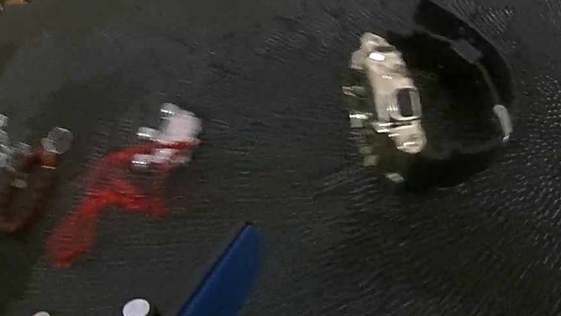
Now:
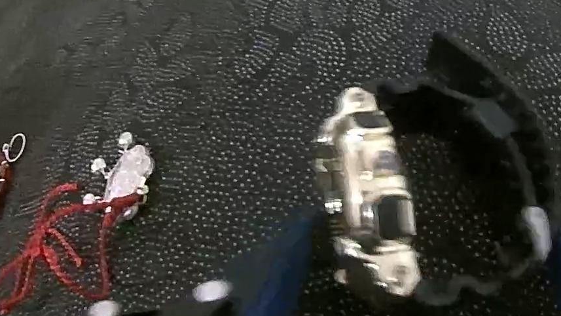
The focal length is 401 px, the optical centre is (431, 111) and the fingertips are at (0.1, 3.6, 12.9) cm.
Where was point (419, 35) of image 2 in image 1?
[394, 10]
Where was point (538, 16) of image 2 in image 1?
out of view
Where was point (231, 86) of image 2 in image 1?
[252, 60]
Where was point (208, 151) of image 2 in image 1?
[243, 106]
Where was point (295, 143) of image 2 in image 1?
[311, 91]
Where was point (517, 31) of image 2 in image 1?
out of view
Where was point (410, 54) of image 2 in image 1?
[388, 23]
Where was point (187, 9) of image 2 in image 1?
[201, 11]
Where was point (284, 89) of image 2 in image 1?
[296, 58]
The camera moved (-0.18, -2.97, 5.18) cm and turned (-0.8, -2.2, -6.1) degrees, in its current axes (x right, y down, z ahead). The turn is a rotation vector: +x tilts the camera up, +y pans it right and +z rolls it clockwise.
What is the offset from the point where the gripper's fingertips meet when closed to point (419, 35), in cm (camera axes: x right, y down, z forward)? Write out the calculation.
Same point in image 1: (394, 10)
Lens distortion: too large to triangulate
Depth by eye ~ 16.8 cm
Right of the camera = (x - centre x) * depth / focal length = (419 - 431) * 16.8 / 401 = -0.5 cm
Down from the camera = (y - centre y) * depth / focal length = (35 - 111) * 16.8 / 401 = -3.2 cm
Offset = (right, down, depth) - fingertips = (-0.5, -3.2, 16.8) - (0.1, 3.6, 12.9) = (-0.6, -6.8, 3.9) cm
Between the fingers? no
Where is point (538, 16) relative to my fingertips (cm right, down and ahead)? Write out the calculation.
Same point in image 1: out of view, so can't triangulate
Depth by eye ~ 17.6 cm
Right of the camera ~ 4.9 cm
Down from the camera ~ -4.4 cm
Offset = (right, down, depth) - fingertips = (4.9, -4.4, 17.6) - (0.1, 3.6, 12.9) = (4.8, -8.0, 4.7) cm
Between the fingers? no
